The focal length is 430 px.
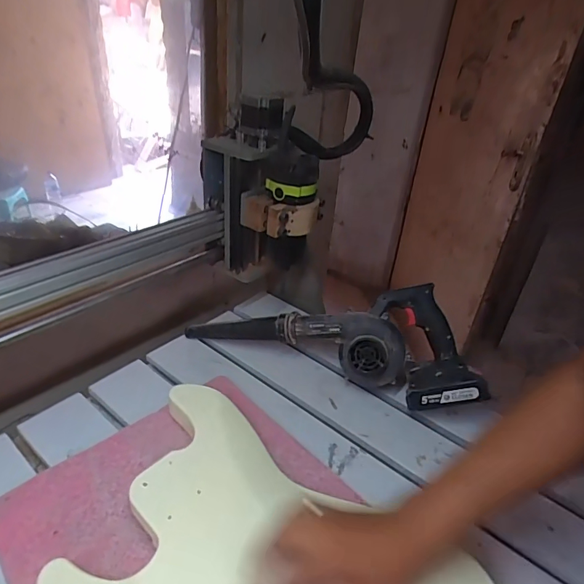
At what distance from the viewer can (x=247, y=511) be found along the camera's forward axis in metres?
0.467

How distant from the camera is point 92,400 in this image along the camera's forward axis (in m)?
0.647

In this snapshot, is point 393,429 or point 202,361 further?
point 202,361

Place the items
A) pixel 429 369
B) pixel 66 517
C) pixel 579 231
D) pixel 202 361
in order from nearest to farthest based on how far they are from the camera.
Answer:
pixel 66 517 → pixel 429 369 → pixel 202 361 → pixel 579 231

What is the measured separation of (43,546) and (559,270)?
197.8 centimetres

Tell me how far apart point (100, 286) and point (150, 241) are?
95mm

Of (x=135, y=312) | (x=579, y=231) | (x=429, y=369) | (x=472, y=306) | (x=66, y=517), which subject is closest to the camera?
(x=66, y=517)

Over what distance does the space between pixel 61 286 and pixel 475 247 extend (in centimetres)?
135.4

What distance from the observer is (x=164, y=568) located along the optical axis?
0.408 metres

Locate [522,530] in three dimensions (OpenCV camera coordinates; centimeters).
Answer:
(28.1, 29.0, 52.6)

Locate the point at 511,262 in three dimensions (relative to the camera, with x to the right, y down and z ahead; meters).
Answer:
(0.943, -0.129, 1.860)

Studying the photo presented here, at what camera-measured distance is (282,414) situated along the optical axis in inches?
25.36

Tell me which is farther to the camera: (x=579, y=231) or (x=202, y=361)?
(x=579, y=231)

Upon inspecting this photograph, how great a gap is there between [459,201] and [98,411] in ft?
4.610

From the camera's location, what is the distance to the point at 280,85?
1.046 m

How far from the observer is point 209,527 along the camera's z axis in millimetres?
445

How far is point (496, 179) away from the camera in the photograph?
143.3 centimetres

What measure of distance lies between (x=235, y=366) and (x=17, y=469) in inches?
12.88

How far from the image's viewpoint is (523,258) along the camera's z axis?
1887mm

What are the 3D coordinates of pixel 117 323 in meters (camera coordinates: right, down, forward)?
(-0.390, 0.070, 0.969)

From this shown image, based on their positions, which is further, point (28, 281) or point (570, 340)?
point (570, 340)

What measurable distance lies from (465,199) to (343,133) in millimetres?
601

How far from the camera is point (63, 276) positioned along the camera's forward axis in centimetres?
54.2
